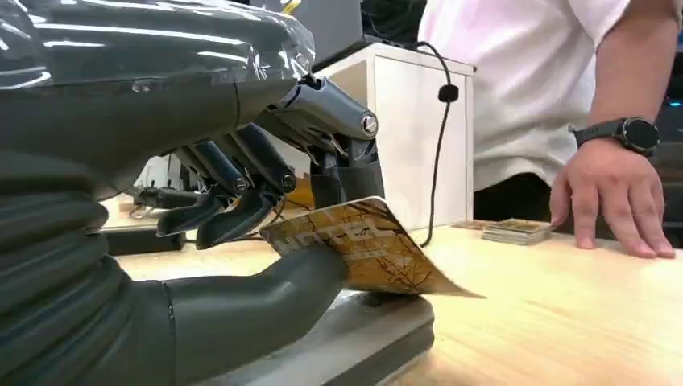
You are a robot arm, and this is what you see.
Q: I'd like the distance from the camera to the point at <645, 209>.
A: 14.0 inches
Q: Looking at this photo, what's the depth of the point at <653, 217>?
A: 13.9 inches
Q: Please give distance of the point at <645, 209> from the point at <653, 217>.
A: 0.4 inches
